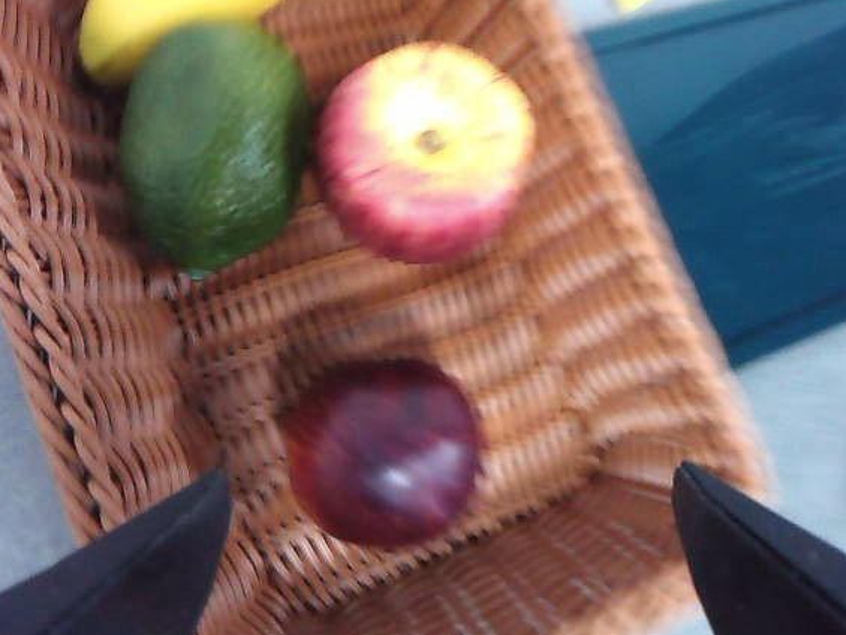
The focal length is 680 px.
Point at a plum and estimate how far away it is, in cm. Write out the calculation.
Position in the image: (387, 448)
Opposite edges: (289, 469), (483, 438)
Size in pixels = sqrt((483 - 289)^2 + (469 - 438)^2) = 196 px
Actual size ≈ 5.9 cm
Distance = focal length * actual size / size in pixels = 680 * 5.9 / 196 = 20.5 cm
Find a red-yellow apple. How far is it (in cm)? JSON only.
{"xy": [425, 149], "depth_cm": 20.8}
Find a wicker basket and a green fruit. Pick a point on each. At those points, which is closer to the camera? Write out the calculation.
Wicker basket: pixel (593, 339), depth ≈ 25.3 cm
Green fruit: pixel (211, 143), depth ≈ 20.6 cm
Depths: 20.6 < 25.3
Closer to the camera: green fruit
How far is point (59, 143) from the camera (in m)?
0.223
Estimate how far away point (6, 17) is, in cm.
21.9
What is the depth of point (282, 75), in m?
0.218
